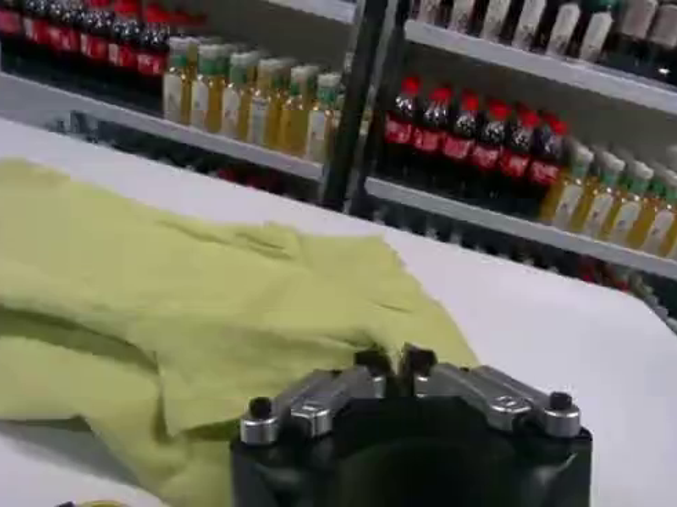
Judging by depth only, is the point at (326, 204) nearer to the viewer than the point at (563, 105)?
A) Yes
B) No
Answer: A
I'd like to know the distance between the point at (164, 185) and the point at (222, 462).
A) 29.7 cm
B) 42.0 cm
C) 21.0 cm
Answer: B
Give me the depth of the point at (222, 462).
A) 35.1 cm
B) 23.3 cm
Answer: B
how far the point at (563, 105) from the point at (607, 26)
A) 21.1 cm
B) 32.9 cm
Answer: B
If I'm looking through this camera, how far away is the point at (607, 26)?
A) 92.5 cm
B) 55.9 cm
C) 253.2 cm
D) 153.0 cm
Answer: A
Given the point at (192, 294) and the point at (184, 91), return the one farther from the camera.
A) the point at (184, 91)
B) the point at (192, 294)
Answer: A
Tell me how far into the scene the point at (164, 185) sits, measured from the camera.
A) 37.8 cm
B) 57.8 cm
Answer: B
